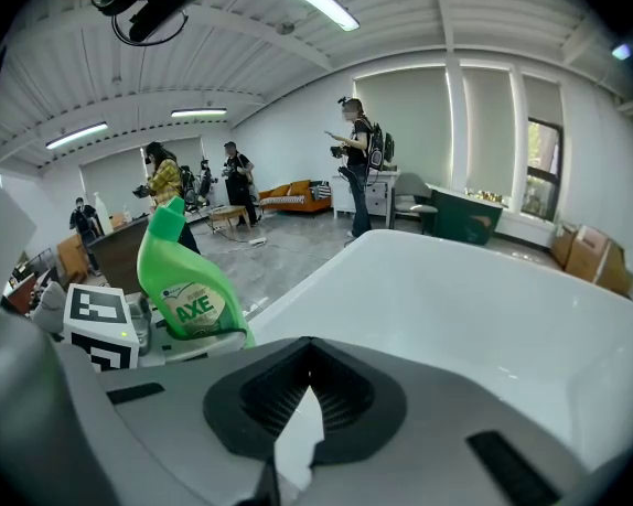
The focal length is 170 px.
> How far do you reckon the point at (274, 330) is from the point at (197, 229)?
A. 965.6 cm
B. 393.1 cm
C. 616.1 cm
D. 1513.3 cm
B
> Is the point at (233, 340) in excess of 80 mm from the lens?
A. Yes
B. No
A
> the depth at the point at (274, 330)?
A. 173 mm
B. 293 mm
B
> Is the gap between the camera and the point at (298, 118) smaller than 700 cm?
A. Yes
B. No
A
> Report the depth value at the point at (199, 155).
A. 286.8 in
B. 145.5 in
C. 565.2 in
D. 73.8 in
B
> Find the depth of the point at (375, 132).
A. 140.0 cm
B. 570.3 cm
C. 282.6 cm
A
